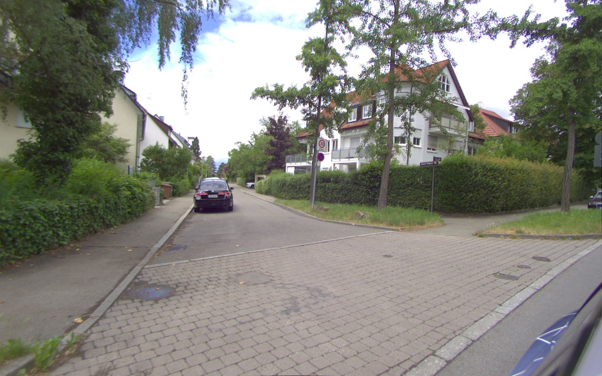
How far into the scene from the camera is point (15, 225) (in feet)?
16.1

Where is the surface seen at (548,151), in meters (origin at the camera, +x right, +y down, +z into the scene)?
(18.70, -2.34, 23.14)

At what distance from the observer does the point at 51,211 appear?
18.6ft

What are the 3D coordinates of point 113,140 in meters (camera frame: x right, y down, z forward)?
(-11.98, -2.74, 20.34)

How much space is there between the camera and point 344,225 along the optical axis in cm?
1053

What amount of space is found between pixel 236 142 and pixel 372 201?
41.6 meters

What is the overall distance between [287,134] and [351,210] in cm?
3494

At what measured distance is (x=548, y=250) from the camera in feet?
23.9

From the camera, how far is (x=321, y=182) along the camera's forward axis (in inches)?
818

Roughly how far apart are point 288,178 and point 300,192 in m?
1.85

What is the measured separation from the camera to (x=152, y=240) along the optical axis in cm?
744

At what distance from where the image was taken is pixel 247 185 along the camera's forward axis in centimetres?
5476

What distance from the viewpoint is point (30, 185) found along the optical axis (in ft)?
22.3

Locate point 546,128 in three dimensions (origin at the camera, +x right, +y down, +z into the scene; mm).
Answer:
(20452, -4372, 25457)

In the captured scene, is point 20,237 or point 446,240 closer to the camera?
point 20,237

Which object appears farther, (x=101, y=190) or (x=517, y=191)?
(x=517, y=191)

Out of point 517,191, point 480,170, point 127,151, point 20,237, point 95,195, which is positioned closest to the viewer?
point 20,237

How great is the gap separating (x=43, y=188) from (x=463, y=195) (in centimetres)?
1538

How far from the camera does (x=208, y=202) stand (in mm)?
13982

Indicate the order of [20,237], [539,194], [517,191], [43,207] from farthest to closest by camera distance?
[539,194]
[517,191]
[43,207]
[20,237]

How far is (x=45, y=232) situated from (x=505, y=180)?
17.4 m

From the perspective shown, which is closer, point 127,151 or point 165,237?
point 165,237

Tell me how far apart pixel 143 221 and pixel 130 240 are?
9.92 feet
